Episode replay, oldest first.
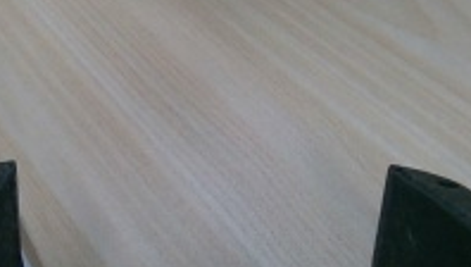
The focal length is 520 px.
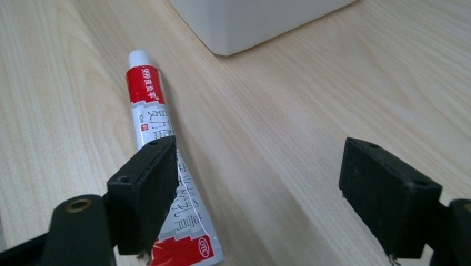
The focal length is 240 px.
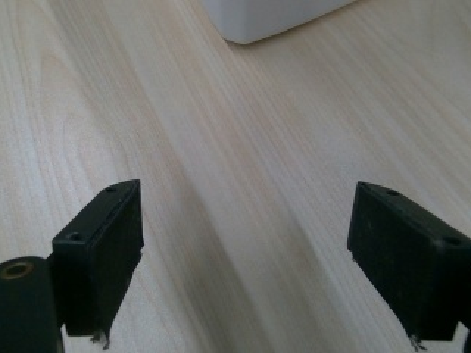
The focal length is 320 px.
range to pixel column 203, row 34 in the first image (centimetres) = 17.5
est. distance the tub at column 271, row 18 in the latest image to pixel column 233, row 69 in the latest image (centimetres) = 2.8
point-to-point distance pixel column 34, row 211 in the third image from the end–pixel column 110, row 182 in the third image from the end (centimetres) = 2.2
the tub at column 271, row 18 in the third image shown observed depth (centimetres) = 14.2
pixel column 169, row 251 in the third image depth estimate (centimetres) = 12.9
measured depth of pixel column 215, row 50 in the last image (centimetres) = 15.6
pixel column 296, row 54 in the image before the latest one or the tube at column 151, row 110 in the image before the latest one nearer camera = tube at column 151, row 110 in the image before the latest one
